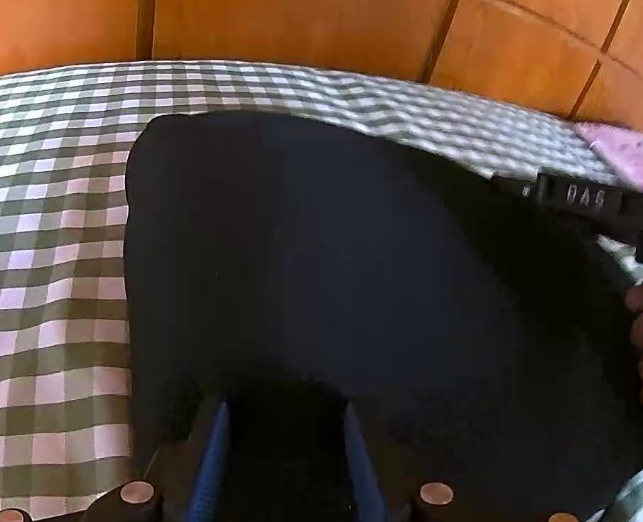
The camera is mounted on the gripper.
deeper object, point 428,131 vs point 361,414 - point 428,131
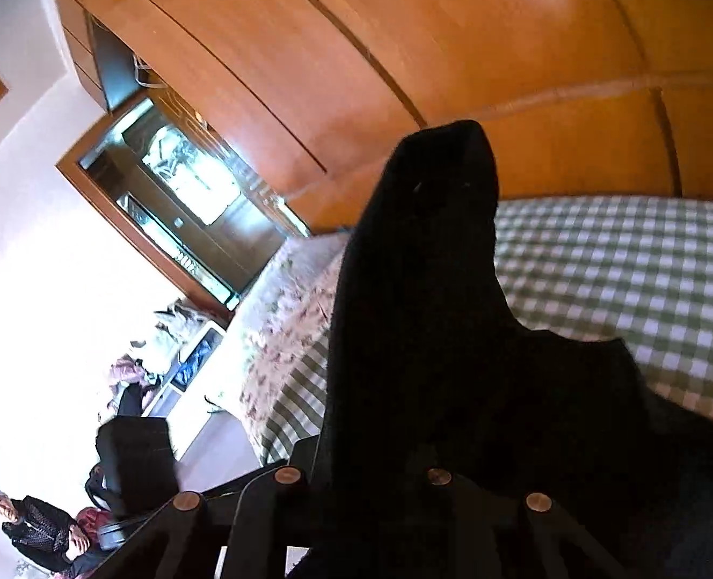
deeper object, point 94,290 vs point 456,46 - point 94,290
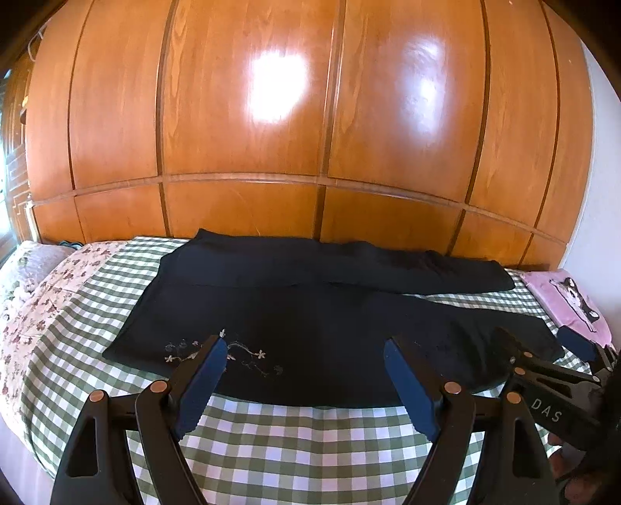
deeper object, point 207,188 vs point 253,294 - point 207,188
